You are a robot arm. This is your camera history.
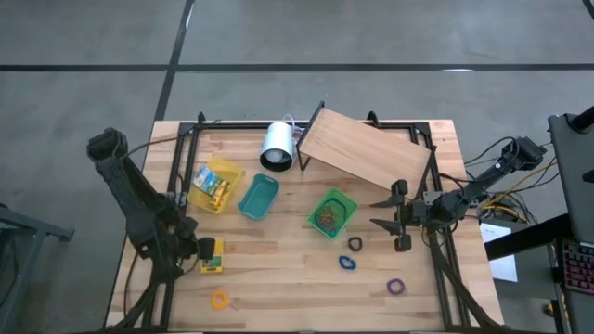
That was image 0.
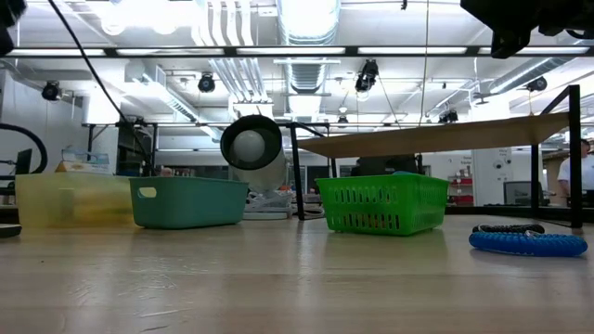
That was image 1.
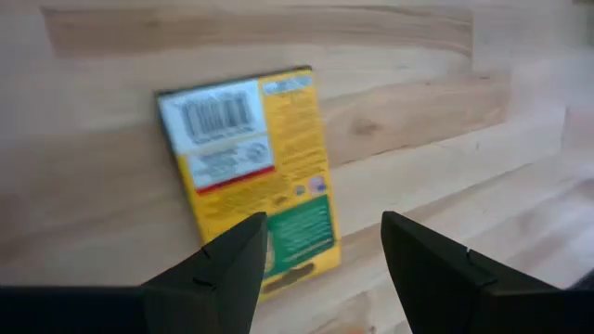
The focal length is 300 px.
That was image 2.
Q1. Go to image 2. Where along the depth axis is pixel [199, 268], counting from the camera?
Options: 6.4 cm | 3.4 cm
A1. 6.4 cm

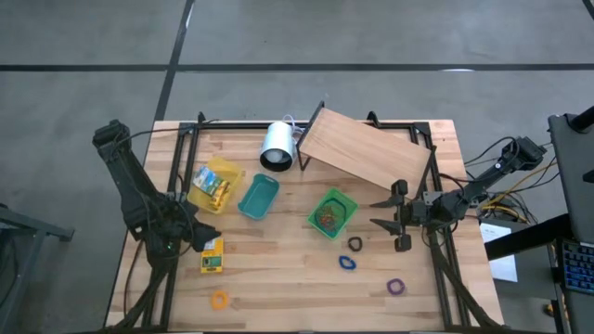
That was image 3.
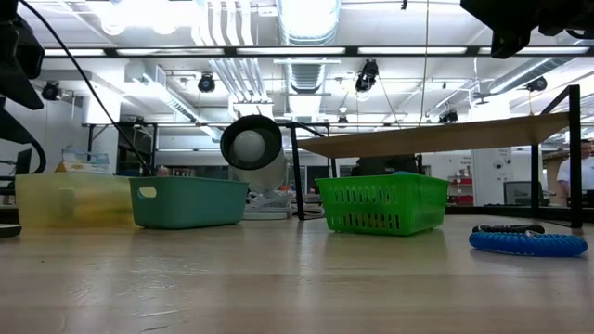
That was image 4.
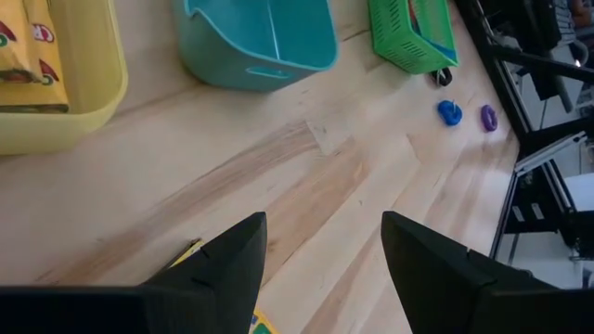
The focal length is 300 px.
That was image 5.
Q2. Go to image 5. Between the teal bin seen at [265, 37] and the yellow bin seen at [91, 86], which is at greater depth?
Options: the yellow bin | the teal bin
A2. the teal bin

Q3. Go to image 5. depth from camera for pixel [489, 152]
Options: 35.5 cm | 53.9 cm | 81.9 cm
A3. 53.9 cm

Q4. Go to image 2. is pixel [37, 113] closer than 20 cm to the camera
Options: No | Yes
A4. Yes

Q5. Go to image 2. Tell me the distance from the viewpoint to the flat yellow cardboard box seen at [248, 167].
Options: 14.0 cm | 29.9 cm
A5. 14.0 cm

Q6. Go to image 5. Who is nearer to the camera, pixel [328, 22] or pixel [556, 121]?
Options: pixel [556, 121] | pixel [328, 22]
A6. pixel [328, 22]

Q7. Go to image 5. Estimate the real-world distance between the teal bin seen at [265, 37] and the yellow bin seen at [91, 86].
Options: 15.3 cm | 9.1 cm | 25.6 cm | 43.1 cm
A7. 15.3 cm

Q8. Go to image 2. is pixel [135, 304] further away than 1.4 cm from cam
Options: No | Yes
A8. Yes

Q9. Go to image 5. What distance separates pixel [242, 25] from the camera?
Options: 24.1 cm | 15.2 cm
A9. 24.1 cm

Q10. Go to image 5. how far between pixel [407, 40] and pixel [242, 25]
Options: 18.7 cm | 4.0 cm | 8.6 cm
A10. 18.7 cm

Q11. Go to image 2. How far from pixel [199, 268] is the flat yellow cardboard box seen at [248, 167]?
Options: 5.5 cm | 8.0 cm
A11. 8.0 cm

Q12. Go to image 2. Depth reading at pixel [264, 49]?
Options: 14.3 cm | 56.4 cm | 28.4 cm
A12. 14.3 cm

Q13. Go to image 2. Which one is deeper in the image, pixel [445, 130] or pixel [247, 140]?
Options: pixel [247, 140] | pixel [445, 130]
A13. pixel [445, 130]

